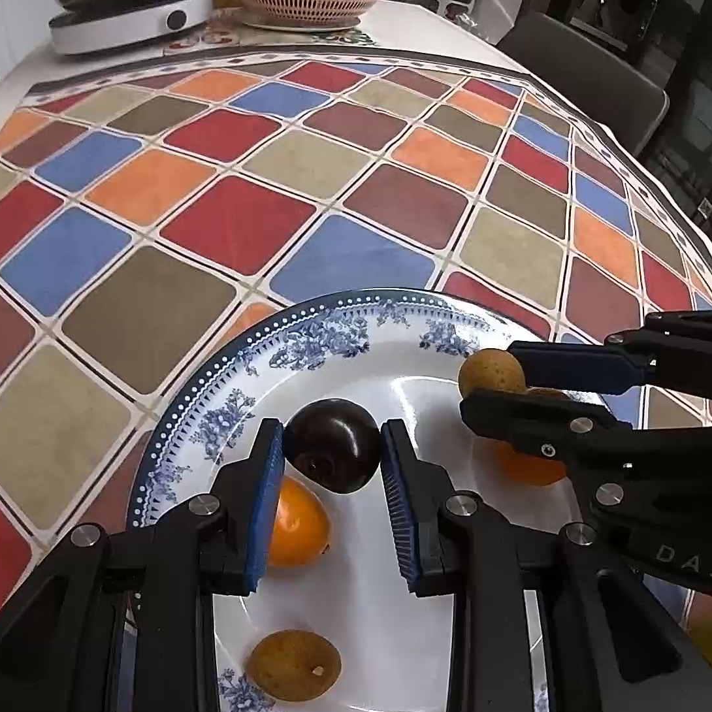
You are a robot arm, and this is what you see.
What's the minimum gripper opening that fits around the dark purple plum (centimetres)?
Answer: ~2.9 centimetres
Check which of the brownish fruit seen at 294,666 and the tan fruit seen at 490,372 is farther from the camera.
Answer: the tan fruit
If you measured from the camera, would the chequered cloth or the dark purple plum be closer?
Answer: the dark purple plum
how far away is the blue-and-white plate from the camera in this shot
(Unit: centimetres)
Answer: ~14.9 centimetres
